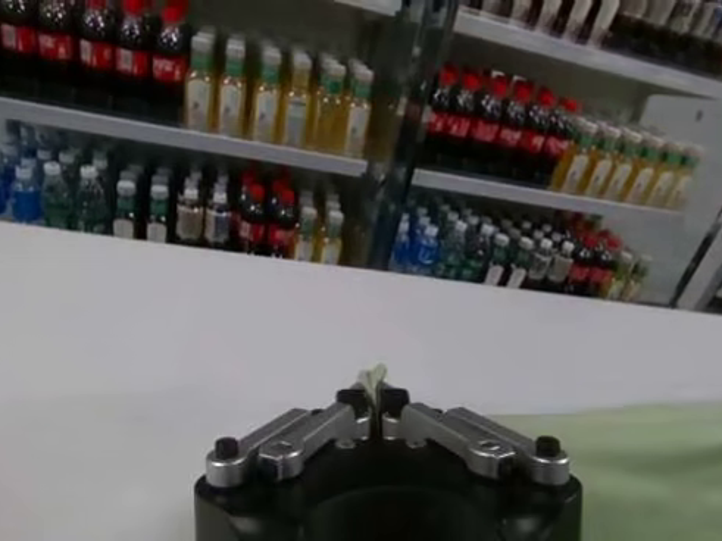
<question>I'd like the distance from the camera to the point at <246, 169>.
(A) 0.7 meters (B) 1.3 meters</question>
<answer>(B)</answer>
<question>Which one's nearer, the point at <266, 21> or the point at <59, 163>?
(A) the point at <266, 21> (B) the point at <59, 163></question>
<answer>(B)</answer>
<question>Tell me how far into the scene the point at <571, 268> sits, measured from the camera.
(A) 13.3 meters (B) 3.0 meters (C) 1.4 meters (D) 6.4 meters</question>
<answer>(C)</answer>
